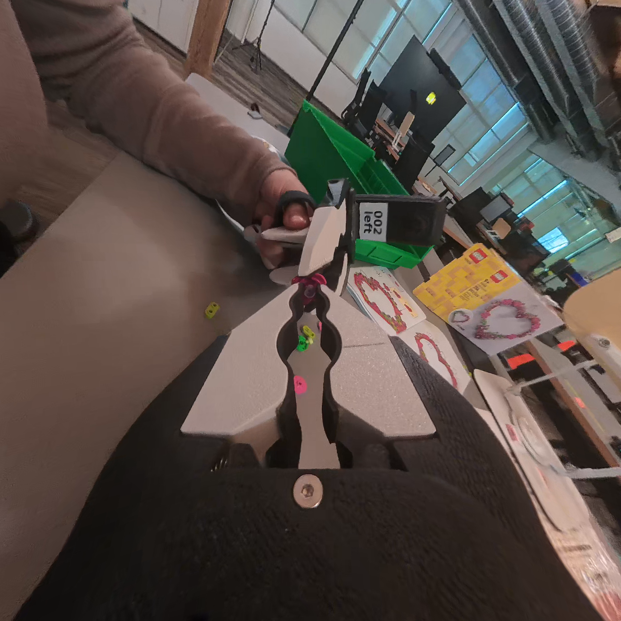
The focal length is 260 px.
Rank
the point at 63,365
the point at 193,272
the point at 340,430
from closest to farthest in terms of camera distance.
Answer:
the point at 340,430, the point at 63,365, the point at 193,272

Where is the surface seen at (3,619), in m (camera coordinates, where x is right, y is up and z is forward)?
(-0.111, -0.112, 0.095)

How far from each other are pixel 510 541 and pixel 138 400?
0.18 metres

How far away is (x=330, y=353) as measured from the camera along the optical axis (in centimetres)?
10.7

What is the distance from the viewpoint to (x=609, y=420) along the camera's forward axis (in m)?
1.40

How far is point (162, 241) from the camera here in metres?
0.23

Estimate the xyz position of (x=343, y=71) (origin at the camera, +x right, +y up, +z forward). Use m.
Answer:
(0.623, 4.482, 4.895)

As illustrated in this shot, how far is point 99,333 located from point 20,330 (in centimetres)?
3.4

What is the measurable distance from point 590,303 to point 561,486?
0.28m

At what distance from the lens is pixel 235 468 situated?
5.7cm

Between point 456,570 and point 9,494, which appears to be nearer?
point 456,570

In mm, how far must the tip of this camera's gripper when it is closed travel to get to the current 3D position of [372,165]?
556

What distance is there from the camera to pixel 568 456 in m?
1.93

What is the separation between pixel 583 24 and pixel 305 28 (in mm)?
3942

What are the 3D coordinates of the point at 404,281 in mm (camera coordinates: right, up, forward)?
(187, 57, 518)

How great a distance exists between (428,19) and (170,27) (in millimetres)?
4781

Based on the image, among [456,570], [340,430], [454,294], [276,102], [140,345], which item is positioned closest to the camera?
[456,570]

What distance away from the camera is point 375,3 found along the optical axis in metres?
4.46

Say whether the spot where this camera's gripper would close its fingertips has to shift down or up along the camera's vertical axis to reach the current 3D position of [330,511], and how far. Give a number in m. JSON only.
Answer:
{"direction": "down", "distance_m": 0.050}

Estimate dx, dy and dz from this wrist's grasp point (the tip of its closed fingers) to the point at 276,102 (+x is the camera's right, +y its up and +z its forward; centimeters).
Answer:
(-48.0, 294.7, 355.3)

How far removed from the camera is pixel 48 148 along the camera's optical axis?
113.5cm

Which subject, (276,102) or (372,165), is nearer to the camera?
(372,165)

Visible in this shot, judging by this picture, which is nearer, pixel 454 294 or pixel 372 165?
pixel 454 294

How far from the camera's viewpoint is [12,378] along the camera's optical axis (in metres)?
0.13

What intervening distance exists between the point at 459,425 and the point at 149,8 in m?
4.19

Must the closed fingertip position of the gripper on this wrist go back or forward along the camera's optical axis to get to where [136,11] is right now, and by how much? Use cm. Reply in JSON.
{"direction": "forward", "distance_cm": 238.4}

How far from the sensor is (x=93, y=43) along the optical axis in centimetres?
22.2
